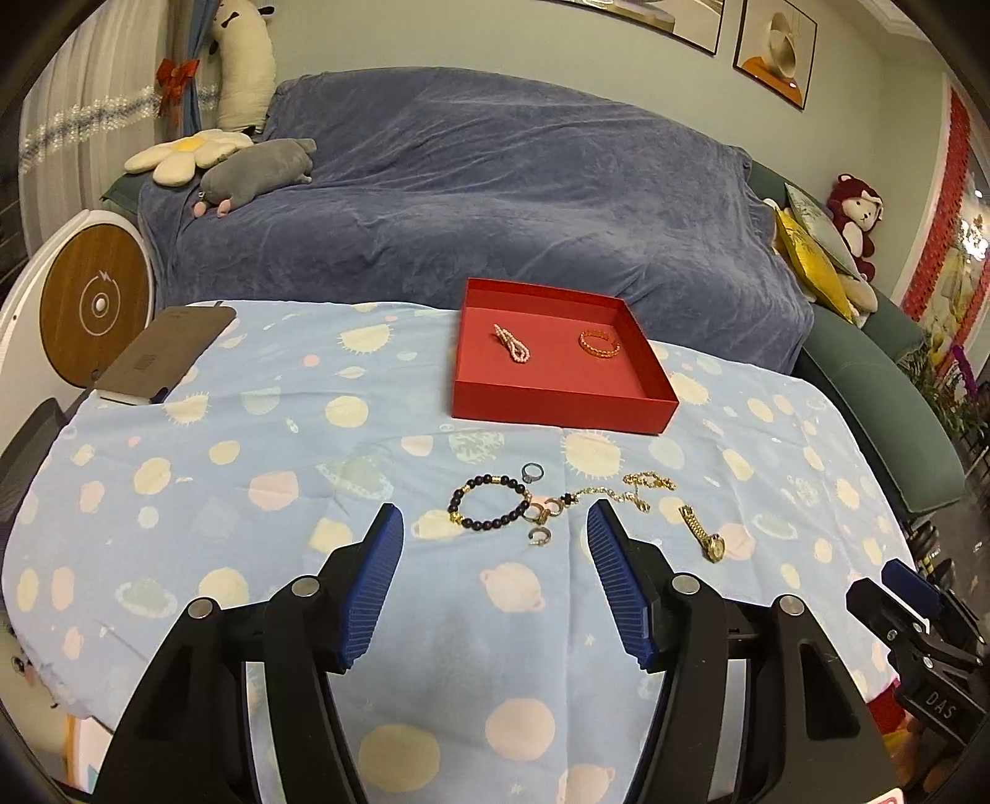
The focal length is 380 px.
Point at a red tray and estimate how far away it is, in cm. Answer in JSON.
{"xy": [557, 407], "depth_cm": 38.2}
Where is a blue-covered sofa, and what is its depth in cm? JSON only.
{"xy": [471, 198], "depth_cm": 101.8}
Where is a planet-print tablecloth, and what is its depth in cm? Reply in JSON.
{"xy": [260, 470], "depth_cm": 30.1}
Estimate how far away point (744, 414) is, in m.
0.479
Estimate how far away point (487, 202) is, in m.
1.000
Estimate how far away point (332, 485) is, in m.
0.304
